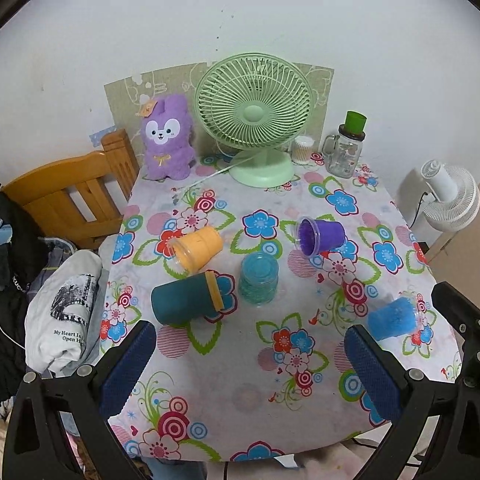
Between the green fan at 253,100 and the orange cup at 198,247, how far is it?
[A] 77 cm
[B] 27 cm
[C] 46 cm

[B] 27 cm

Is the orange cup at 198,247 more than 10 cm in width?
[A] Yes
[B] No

[B] No

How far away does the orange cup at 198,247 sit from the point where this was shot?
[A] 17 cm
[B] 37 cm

[B] 37 cm

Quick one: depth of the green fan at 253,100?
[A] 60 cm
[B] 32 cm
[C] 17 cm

[B] 32 cm

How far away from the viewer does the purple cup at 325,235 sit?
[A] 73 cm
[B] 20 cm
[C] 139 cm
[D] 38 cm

[D] 38 cm

